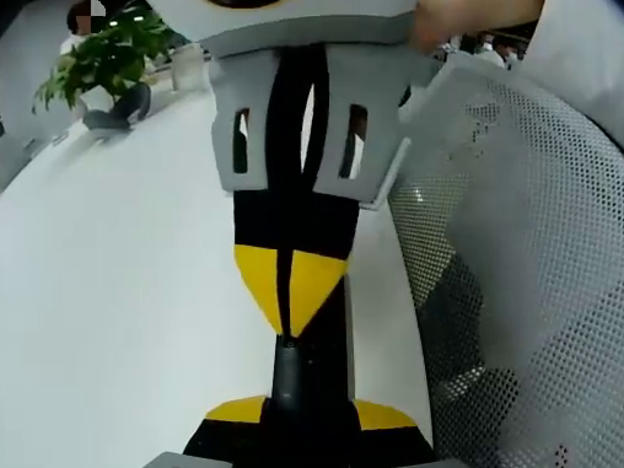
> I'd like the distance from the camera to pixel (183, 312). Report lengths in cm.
16.5 centimetres
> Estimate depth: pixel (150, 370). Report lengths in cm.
13.3 centimetres
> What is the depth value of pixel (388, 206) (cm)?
24.7 centimetres
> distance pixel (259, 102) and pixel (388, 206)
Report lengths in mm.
181 millimetres
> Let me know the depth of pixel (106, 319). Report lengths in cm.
15.5 centimetres
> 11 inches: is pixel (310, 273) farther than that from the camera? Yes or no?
No
